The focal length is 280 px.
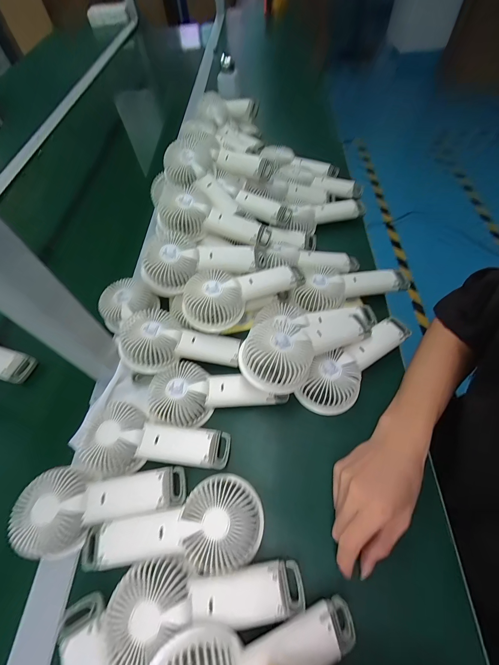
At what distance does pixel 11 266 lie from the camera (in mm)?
229

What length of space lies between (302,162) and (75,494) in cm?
70.4

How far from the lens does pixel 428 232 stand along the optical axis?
143.8 centimetres

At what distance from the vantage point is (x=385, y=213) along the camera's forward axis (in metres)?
1.553

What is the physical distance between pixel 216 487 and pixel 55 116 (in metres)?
1.690

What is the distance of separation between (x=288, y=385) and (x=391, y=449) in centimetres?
13.3

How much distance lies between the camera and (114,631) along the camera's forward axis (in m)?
0.250

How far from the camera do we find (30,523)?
29.6 centimetres

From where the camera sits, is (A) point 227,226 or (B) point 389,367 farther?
(A) point 227,226

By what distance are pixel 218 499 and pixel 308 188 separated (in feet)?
1.823

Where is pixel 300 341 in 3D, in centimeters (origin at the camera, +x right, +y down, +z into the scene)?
(6.1, 1.0, 33.6)

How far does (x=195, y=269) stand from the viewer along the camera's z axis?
0.408m

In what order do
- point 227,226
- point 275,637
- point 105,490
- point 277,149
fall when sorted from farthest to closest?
point 277,149 → point 227,226 → point 105,490 → point 275,637

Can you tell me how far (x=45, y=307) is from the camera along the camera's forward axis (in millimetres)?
263

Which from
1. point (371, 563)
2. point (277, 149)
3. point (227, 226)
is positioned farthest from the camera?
point (277, 149)

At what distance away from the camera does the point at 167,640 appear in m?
0.242

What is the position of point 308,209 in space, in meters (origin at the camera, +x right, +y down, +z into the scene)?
(0.111, -0.233, 0.535)

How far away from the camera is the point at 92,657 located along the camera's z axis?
0.247 metres

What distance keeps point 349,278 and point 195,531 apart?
0.385 meters

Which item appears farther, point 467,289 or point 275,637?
point 467,289

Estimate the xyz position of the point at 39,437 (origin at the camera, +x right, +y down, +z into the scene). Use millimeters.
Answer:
(-560, 279, 753)

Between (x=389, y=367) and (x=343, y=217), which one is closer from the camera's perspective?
(x=389, y=367)

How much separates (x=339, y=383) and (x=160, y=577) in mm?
276
